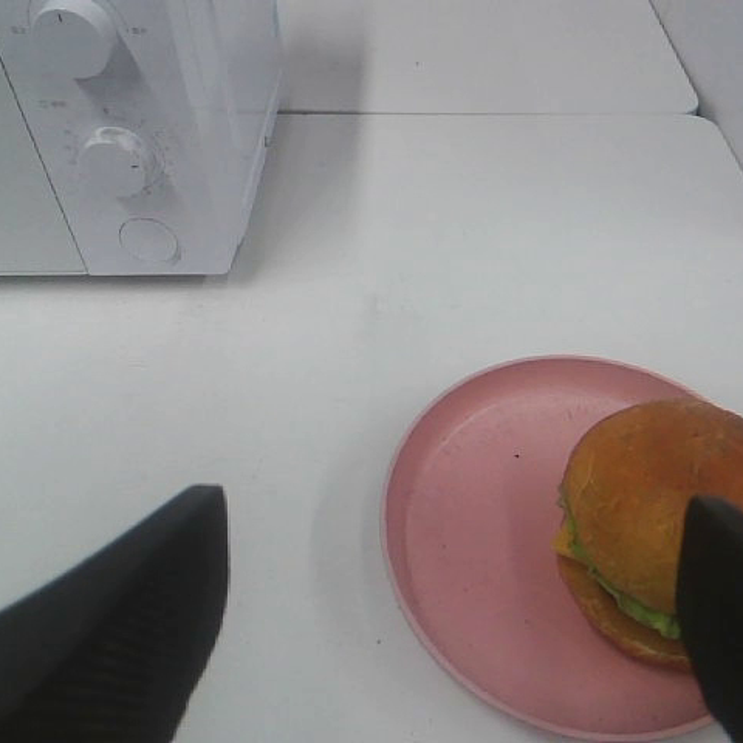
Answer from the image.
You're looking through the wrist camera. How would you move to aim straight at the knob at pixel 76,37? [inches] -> left 7.3, then up 3.0
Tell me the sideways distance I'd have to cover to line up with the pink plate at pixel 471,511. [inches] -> right 0.4
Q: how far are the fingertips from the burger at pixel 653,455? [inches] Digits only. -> 8.2
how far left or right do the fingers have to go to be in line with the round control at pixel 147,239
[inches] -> left 7.6
